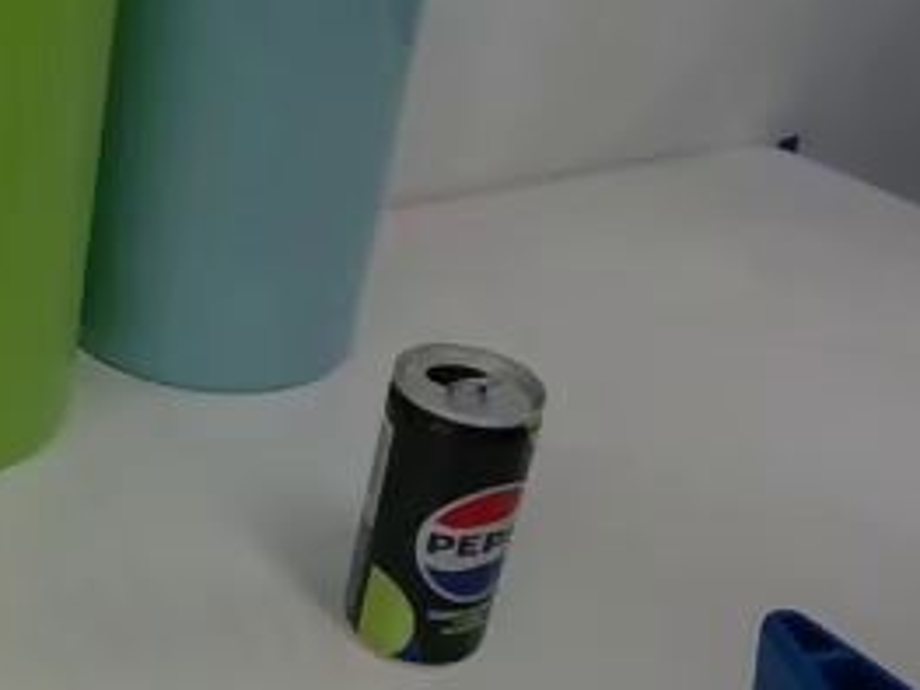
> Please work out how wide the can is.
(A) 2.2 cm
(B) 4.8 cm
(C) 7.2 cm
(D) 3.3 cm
B
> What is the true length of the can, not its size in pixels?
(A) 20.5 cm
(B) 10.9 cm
B
